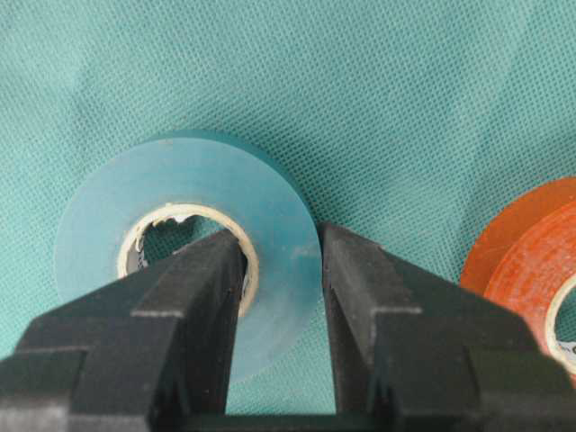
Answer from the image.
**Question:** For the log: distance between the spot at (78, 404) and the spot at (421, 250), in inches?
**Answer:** 4.7

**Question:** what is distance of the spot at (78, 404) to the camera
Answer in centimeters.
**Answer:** 7.9

